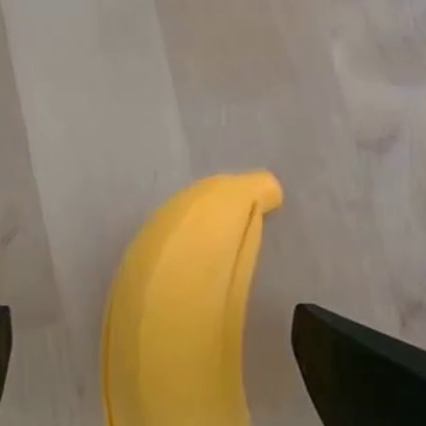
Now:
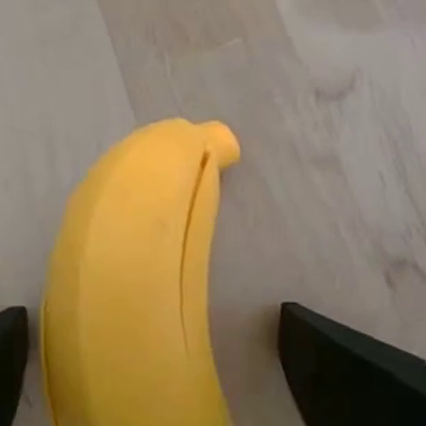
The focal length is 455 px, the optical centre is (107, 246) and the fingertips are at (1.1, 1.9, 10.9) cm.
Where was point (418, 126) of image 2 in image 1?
out of view
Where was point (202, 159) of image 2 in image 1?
[250, 210]
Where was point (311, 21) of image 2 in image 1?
[362, 76]
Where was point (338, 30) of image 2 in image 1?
[386, 85]
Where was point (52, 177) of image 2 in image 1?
[112, 197]
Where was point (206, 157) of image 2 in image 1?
[254, 207]
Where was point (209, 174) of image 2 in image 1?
[255, 222]
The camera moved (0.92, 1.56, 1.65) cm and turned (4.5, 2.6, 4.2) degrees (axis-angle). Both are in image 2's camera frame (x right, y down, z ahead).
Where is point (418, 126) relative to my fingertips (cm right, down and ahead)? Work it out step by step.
In image 1: out of view, so can't triangulate
Depth by eye ≈ 11.4 cm
Right of the camera = (x - centre x) · depth / focal length = (418 - 107) · 11.4 / 455 = 7.8 cm
Down from the camera = (y - centre y) · depth / focal length = (126 - 246) · 11.4 / 455 = -3.0 cm
Offset = (right, down, depth) - fingertips = (7.8, -3.0, 11.4) - (1.1, 1.9, 10.9) = (6.7, -4.9, 0.5) cm
Would the fingertips close on that exact spot? no
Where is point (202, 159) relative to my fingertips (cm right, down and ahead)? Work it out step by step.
In image 1: (250, 210)
Lens distortion: small
With the camera's turn undone = (250, 210) rotated by (-4.5, -2.6, -4.2) degrees = (225, 237)
Disparity in y = 237 - 159 = 78 px
Pixels from centre = 237 - 246 = -9 px
Depth = (focal length · move down - pixels from centre · move ahead) / disparity = (455 · 1.56 - (-9) · 1.65) / 78 = (709.8 - (-14.85)) / 78 = 724.65 / 78 = 9.3 cm
Right of the camera = (x - centre x) · depth / focal length = (202 - 107) · 9.3 / 455 = 1.9 cm
Down from the camera = (y - centre y) · depth / focal length = (159 - 246) · 9.3 / 455 = -1.8 cm
Offset = (right, down, depth) - fingertips = (1.9, -1.8, 9.3) - (1.1, 1.9, 10.9) = (0.8, -3.7, -1.6) cm
Would the fingertips close on that exact spot? no
